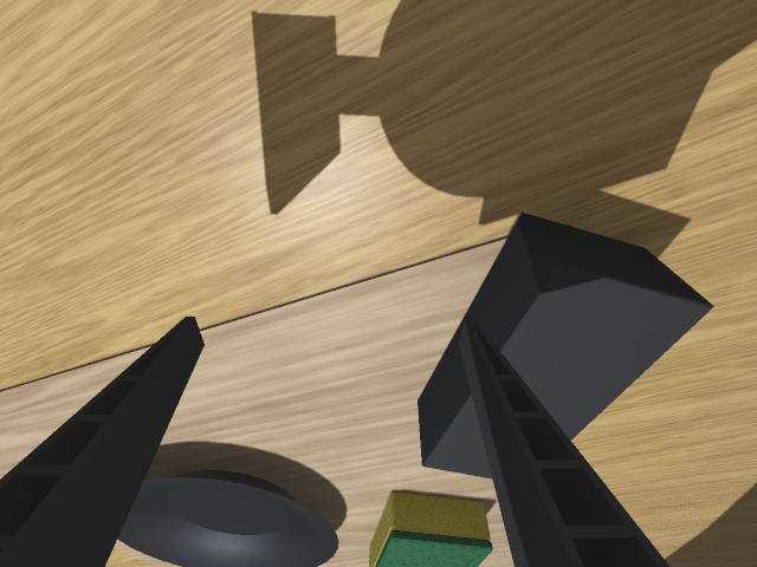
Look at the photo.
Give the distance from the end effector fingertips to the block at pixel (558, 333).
7.7cm

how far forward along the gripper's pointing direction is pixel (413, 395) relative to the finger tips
5.3cm

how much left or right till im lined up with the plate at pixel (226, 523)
11.4cm left

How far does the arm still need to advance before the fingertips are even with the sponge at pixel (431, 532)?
2.8cm

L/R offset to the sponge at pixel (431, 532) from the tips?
5.1cm right

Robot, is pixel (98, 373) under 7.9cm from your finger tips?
no

